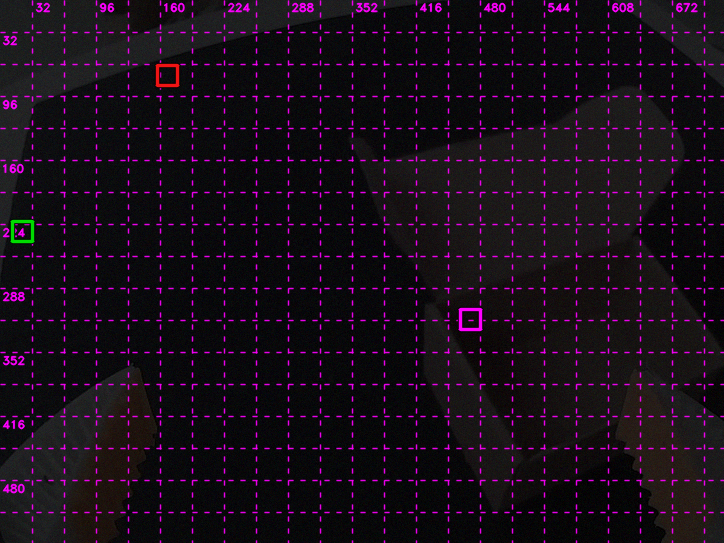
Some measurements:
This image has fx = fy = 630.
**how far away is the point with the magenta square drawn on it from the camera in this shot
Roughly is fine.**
431 mm.

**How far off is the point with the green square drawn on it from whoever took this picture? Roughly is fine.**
590 mm.

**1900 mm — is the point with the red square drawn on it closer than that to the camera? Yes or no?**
Yes.

